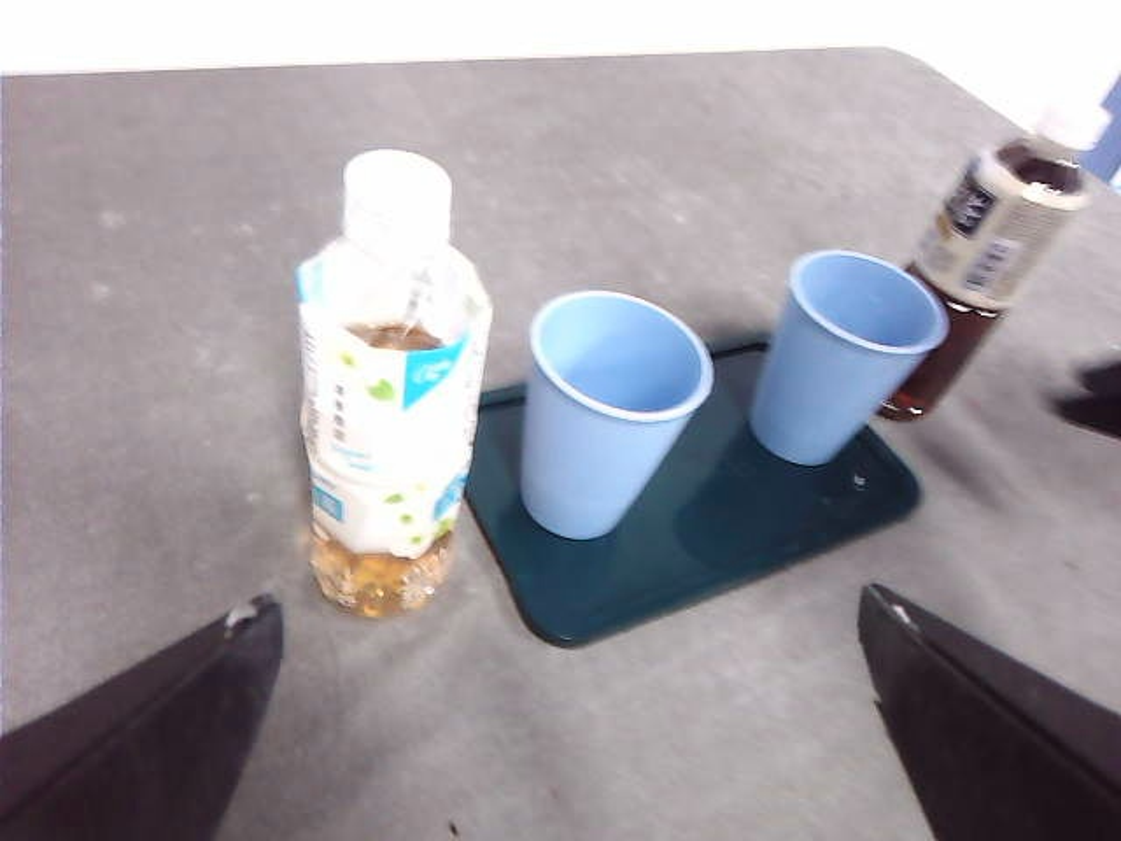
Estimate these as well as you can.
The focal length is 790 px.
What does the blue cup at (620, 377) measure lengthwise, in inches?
roughly 4.7 inches
